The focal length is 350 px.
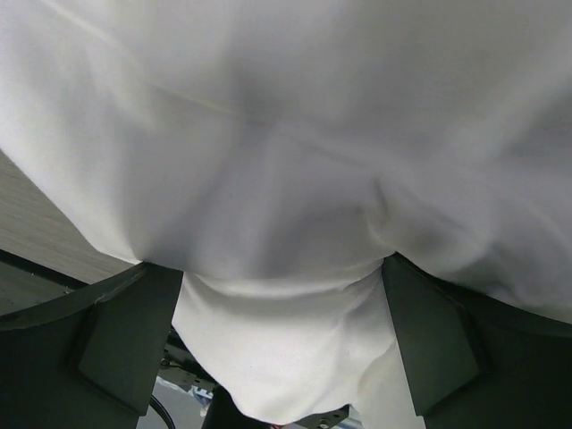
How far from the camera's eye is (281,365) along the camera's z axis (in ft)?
0.505

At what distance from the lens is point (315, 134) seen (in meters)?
0.098

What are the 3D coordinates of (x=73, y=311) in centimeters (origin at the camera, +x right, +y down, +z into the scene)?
(-4.8, 2.2, 7.8)

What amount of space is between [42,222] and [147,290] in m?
0.207

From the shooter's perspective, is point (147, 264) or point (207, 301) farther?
point (207, 301)

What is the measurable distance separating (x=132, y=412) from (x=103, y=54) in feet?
0.341

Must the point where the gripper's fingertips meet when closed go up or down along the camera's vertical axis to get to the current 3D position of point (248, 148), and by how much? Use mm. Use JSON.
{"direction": "up", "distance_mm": 37}

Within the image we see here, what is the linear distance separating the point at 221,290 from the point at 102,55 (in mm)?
88

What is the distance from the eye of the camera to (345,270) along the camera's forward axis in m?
0.123

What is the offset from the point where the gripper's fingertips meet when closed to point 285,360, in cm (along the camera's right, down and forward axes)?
(0.2, 4.6, 0.3)

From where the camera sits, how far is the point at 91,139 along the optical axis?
10.9 cm

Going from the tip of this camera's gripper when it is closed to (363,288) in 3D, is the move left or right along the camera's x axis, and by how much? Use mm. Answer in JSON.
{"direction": "right", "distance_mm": 32}

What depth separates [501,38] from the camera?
7.8 cm

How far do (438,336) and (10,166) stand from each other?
0.272 meters

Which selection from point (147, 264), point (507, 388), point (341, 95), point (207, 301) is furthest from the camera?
point (207, 301)

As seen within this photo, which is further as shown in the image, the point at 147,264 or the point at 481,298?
the point at 147,264

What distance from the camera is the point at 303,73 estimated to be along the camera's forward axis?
0.292 feet

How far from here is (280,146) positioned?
101mm

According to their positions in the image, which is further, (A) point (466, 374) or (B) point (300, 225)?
(B) point (300, 225)

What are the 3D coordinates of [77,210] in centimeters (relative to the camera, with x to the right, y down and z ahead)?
(-7.5, -0.1, 12.4)

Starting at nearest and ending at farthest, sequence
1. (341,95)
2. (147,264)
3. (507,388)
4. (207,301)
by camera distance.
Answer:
(507,388) < (341,95) < (147,264) < (207,301)

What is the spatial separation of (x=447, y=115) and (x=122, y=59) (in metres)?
0.089

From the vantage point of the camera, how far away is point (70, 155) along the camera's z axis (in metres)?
0.113

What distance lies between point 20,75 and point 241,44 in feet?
0.227

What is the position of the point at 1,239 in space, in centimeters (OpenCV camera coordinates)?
(-23.9, 2.2, 28.9)

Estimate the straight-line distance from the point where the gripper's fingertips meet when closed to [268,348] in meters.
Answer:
0.040

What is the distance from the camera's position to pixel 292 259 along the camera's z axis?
118 millimetres
